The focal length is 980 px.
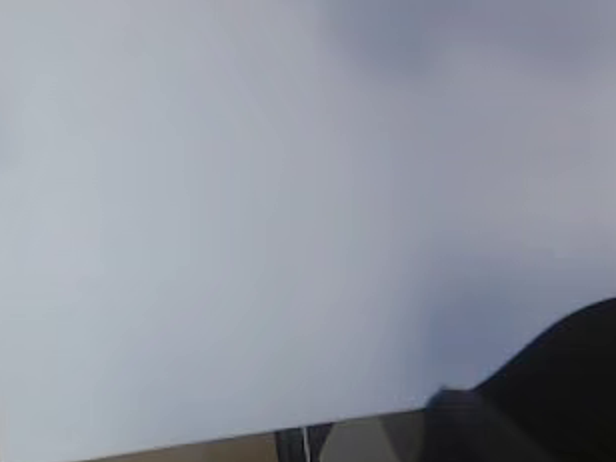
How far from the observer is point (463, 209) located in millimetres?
302

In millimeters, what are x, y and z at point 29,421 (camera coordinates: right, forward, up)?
(-86, 299, -59)

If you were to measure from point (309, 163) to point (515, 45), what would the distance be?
0.069 metres

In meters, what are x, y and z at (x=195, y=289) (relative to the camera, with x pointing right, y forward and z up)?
(-0.034, 0.298, -0.018)

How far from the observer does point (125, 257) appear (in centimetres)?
29.5

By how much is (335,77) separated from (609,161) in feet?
0.275

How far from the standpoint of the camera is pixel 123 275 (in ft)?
0.970

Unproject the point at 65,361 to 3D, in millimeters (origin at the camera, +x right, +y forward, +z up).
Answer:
(-75, 297, -40)

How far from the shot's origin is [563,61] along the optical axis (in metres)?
0.298

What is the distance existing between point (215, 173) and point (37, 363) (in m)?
0.080

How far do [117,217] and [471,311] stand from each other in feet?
0.363

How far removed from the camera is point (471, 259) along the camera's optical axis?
0.997 ft

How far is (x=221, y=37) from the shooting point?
28.9cm

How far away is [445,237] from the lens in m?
0.302

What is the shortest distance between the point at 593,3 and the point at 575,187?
5.3 centimetres

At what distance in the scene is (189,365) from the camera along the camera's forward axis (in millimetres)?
301

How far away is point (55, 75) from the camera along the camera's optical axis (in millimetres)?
286

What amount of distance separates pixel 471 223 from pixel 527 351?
0.138 ft
